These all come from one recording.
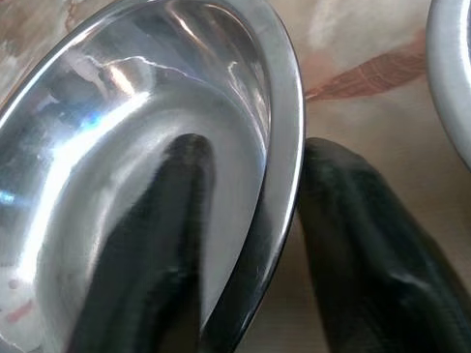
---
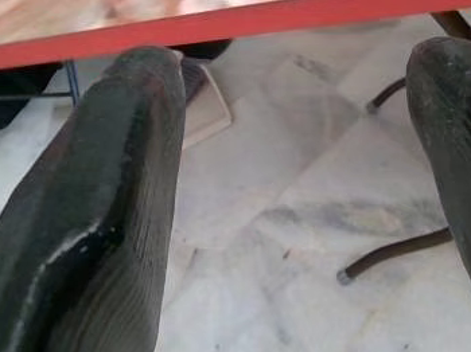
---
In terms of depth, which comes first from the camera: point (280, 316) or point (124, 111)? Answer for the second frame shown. Point (124, 111)
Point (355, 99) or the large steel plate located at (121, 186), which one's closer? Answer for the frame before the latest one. Point (355, 99)
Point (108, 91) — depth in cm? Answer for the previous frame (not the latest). About 17.8 centimetres
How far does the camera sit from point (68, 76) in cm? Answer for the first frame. About 17.4 centimetres
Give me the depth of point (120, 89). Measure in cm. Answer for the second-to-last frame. About 17.7 centimetres
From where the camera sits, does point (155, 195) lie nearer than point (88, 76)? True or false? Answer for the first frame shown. True
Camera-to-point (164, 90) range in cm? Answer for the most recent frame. About 8.1 centimetres
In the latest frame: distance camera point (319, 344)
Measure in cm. About 88.6 centimetres
